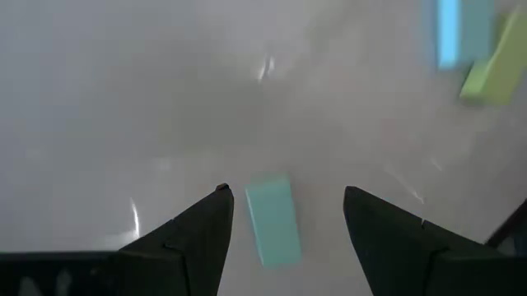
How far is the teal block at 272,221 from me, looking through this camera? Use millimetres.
192 mm
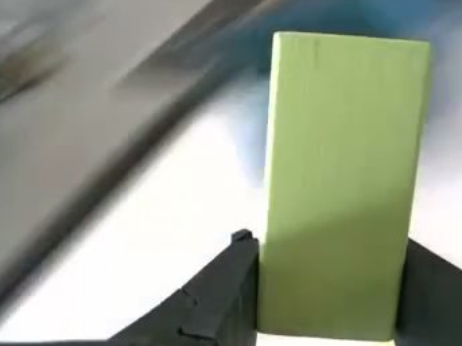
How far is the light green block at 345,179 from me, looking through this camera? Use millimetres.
88 mm
